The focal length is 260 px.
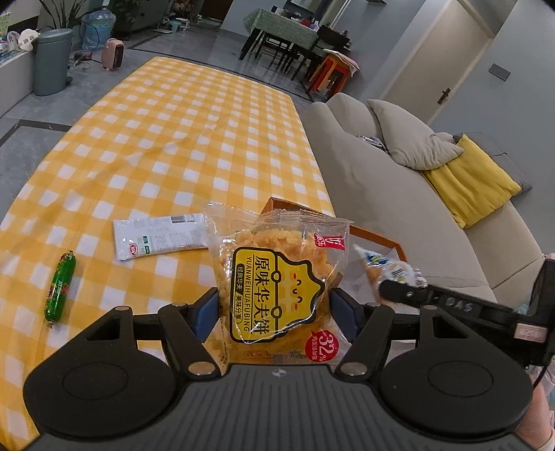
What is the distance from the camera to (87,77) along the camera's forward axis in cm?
114.6

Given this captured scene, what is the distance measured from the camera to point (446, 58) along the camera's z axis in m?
1.859

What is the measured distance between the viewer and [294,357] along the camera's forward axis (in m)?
0.124

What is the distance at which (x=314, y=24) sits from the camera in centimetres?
245.0

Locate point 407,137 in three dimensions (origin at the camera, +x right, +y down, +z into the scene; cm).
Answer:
(57.7, -41.8, 100.5)

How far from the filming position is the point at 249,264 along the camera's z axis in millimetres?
136

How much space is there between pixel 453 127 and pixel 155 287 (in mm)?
1886

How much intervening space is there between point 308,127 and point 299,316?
113.1 cm

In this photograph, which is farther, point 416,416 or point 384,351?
point 384,351

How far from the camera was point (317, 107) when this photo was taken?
114.5 centimetres

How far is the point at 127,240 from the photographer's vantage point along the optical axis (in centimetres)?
28.7

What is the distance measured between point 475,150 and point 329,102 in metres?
0.774

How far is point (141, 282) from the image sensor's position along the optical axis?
0.889 ft

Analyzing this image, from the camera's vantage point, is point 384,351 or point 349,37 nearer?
point 384,351

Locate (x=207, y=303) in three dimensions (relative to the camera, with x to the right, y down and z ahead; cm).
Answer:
(-3.3, 3.4, 11.5)

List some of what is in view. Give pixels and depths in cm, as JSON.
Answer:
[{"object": "white sachet", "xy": [159, 236], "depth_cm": 31.0}, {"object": "green sausage stick", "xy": [61, 285], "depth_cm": 20.0}, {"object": "grey cushion", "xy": [406, 136], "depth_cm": 100.8}, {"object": "yellow cushion", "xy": [475, 179], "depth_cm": 88.0}]

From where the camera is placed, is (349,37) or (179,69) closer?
(179,69)

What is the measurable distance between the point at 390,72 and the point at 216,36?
293.8 centimetres
